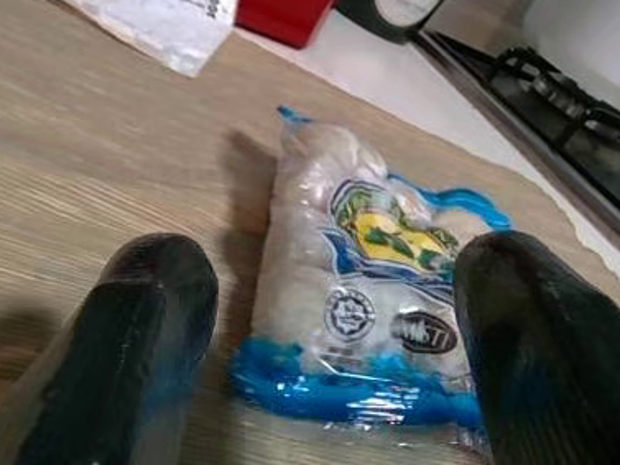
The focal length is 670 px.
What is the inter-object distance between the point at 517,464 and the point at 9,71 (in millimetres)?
188

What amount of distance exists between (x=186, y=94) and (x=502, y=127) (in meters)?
0.287

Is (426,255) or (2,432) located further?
(426,255)

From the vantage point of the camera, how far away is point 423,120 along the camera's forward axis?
1.352 feet

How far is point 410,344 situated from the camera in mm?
166

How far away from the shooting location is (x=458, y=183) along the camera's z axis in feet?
1.117

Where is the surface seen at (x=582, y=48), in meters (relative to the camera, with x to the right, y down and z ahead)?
(0.203, -0.137, 0.501)

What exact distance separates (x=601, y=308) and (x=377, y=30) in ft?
1.572

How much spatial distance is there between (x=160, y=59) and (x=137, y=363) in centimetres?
22.2

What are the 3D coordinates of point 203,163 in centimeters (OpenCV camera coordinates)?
(-3.5, -2.3, 22.0)

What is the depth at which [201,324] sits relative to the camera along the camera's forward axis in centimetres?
10.2

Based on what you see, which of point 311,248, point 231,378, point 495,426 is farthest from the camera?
point 311,248

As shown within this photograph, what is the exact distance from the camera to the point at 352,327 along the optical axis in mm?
160

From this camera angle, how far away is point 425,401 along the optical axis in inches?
6.37

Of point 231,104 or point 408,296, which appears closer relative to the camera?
point 408,296

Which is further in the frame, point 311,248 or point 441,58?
point 441,58

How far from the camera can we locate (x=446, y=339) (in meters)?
0.172

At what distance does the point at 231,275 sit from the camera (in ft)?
0.590

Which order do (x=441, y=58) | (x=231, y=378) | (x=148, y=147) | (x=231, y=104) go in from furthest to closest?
(x=441, y=58) > (x=231, y=104) > (x=148, y=147) > (x=231, y=378)

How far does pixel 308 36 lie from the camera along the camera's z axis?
38.6 centimetres

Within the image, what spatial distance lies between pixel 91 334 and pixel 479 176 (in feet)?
1.045

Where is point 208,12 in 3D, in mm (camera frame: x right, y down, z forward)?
(-51, -110, 329)

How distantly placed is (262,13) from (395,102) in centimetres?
10.0
